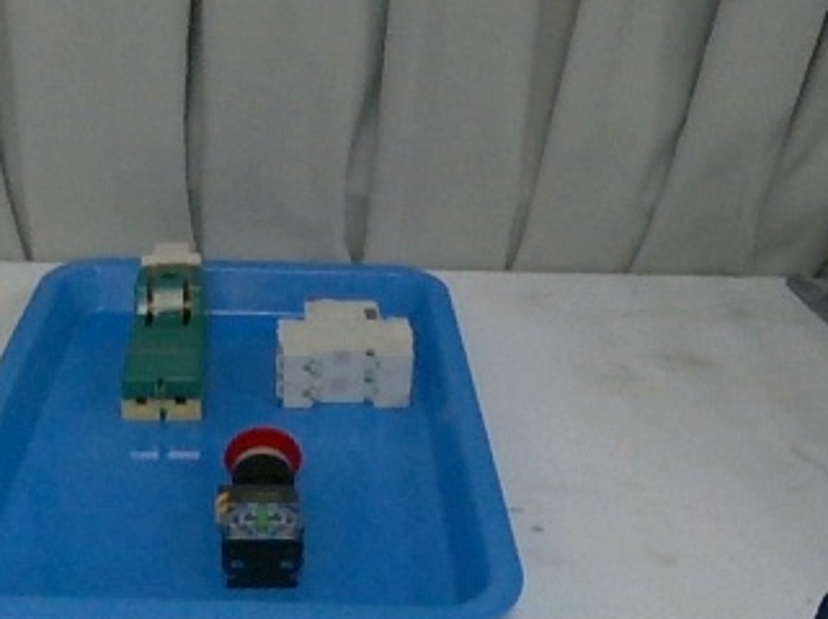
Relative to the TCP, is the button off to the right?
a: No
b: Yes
a

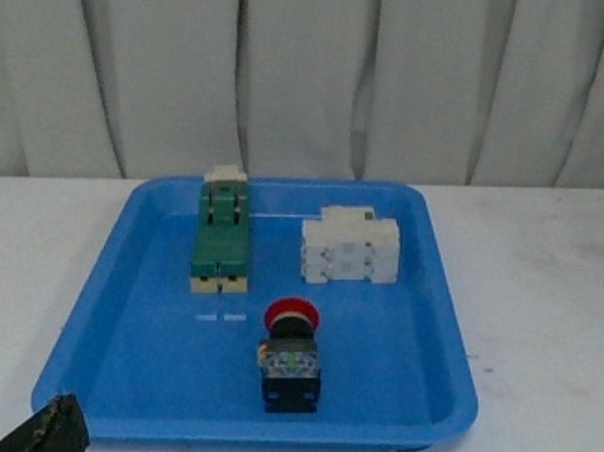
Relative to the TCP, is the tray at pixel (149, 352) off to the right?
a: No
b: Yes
a

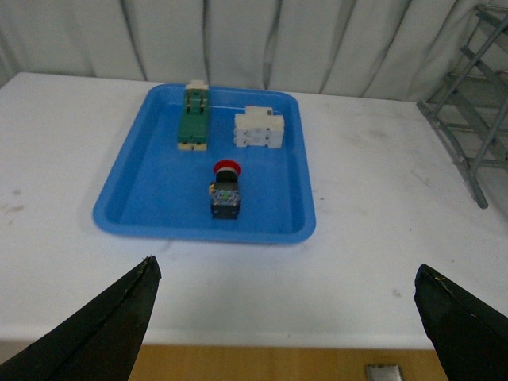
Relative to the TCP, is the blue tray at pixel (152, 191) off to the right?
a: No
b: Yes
a

